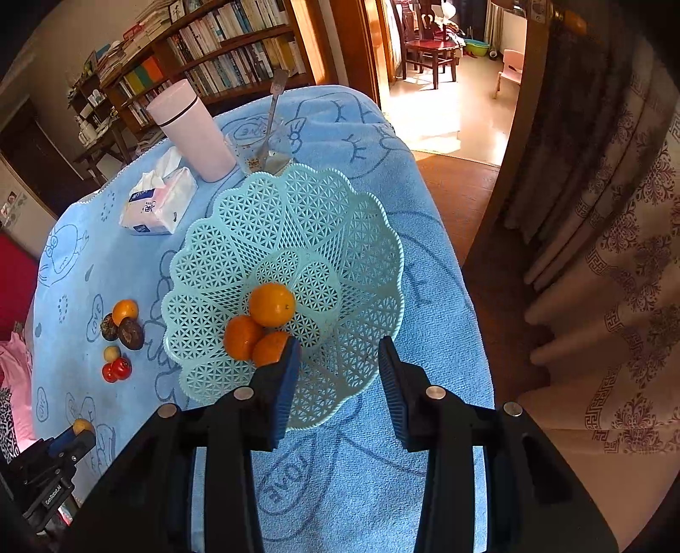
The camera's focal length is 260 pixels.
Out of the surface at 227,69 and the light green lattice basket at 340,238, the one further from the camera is the surface at 227,69.
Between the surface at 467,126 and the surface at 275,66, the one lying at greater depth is the surface at 467,126.
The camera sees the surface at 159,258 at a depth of 29.4 cm.
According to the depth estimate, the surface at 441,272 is 19.2 cm from the camera.
